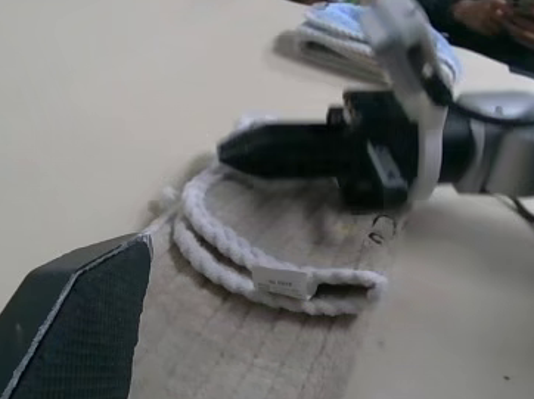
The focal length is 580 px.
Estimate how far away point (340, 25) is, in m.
0.588
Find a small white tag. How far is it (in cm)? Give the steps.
Position in the image: (289, 281)
Opposite edges: (253, 274), (316, 289)
Size in the image = sqrt((316 - 253)^2 + (289 - 274)^2) = 65 px
Real size: about 2.9 cm
Distance = focal length * real size / size in the image = 580 * 2.9 / 65 = 25.9 cm
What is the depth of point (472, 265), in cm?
34.0
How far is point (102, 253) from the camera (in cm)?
8.5
